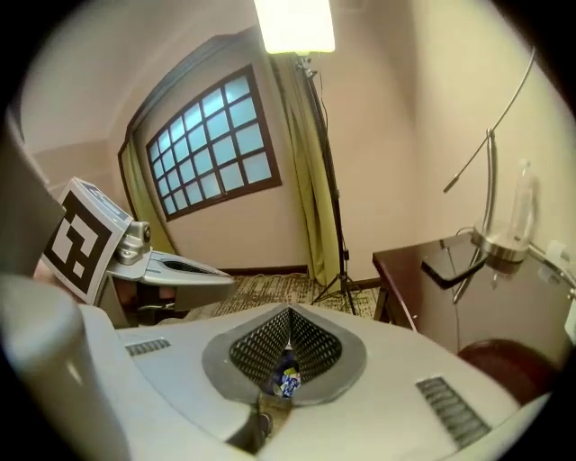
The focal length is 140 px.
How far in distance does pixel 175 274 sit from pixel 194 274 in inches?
0.80

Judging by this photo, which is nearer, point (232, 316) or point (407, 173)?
point (232, 316)

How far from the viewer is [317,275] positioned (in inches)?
44.97

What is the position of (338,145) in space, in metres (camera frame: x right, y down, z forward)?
(0.292, -0.516, 0.693)

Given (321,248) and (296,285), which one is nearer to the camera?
(321,248)

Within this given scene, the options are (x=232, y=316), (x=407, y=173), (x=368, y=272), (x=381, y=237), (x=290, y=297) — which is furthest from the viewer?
(x=290, y=297)

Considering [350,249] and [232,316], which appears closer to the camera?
[232,316]

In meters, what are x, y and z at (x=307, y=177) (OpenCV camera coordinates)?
(0.123, -0.375, 0.880)

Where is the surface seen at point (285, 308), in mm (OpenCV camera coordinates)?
(-3, 57, 95)

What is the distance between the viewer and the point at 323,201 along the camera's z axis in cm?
79.5

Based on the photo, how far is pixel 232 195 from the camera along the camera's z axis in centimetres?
121.3

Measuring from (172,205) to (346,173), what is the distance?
1993 mm

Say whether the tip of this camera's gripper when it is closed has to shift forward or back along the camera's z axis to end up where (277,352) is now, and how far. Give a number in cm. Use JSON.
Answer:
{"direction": "back", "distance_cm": 2.5}

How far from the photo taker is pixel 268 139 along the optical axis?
962mm

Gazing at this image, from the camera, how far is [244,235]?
1361mm

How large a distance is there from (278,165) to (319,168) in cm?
43.4

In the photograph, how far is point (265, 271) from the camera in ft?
4.892

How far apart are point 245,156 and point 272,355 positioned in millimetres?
1293

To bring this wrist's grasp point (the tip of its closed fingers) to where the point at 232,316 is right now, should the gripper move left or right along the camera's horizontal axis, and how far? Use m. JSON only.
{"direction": "left", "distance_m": 0.031}

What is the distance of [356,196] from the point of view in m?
0.799

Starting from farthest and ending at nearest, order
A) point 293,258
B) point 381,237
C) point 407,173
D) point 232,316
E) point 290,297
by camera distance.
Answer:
1. point 293,258
2. point 290,297
3. point 381,237
4. point 407,173
5. point 232,316

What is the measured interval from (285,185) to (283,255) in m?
0.684

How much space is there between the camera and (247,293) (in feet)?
4.255

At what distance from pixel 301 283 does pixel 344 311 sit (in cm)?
50.0

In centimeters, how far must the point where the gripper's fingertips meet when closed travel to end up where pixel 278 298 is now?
118.1

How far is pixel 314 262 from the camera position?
1101 millimetres

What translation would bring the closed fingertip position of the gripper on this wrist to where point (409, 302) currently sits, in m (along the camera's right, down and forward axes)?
(0.202, 0.061, 0.057)
